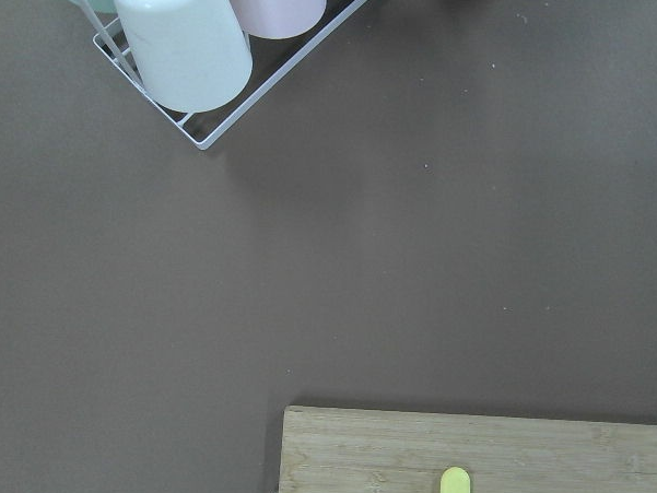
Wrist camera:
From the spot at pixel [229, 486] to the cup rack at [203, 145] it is two hundred seventy millimetres.
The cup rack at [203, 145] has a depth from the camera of four hundred twenty-two millimetres.
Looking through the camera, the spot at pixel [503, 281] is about four hundred eighteen millimetres away.
